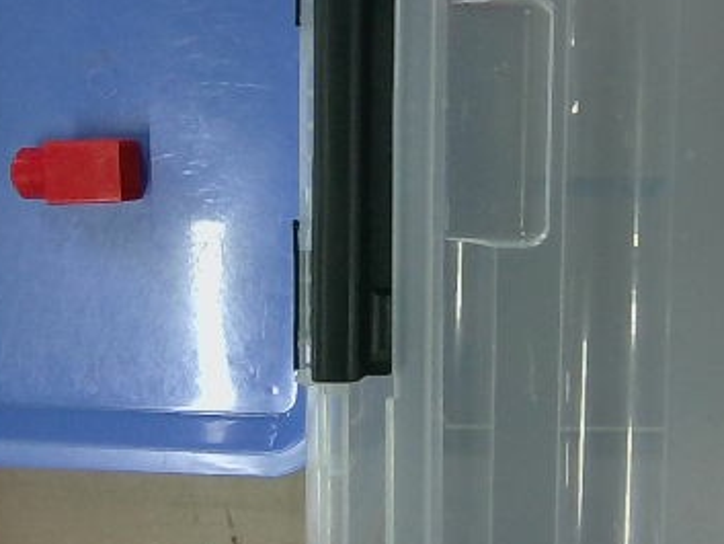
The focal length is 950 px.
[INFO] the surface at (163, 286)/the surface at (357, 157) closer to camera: the surface at (357, 157)
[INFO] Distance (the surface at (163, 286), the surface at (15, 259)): 8cm
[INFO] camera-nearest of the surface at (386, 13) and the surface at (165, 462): the surface at (386, 13)
